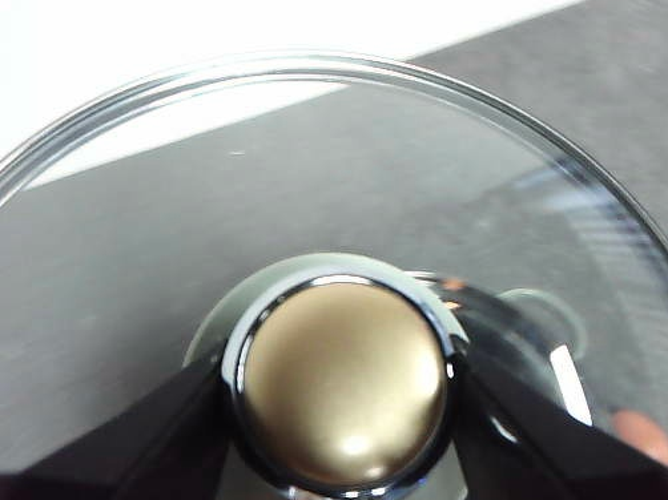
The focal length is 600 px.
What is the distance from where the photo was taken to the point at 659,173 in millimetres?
710

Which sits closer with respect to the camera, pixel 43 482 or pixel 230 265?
pixel 43 482

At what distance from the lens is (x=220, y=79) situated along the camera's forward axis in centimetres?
22.7

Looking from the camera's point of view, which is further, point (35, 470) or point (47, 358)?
point (47, 358)

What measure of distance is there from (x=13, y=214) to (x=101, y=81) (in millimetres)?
172

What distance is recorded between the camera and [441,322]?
115 mm

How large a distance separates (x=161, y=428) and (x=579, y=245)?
62.0 cm

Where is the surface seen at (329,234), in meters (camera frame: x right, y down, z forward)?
(-0.005, -0.016, 0.643)

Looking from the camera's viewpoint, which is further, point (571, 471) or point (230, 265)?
point (230, 265)

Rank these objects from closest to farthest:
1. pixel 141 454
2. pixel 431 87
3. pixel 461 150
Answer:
pixel 141 454, pixel 431 87, pixel 461 150

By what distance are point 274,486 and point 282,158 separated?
2.060 ft

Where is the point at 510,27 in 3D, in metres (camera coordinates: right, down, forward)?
(0.262, -0.332, 0.891)

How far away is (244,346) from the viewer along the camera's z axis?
0.112 m

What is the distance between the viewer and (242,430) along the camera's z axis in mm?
106

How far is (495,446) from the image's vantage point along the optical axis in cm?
9.6

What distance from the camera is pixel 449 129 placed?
0.748 meters

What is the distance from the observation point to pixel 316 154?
715 mm

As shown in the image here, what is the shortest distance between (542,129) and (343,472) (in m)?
0.174

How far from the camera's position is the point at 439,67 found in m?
0.833

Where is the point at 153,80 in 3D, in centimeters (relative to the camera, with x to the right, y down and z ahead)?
(-6.4, -6.0, 21.5)

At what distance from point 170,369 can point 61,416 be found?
0.310 ft

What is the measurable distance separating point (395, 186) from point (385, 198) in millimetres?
23

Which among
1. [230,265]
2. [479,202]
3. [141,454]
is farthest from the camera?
[479,202]
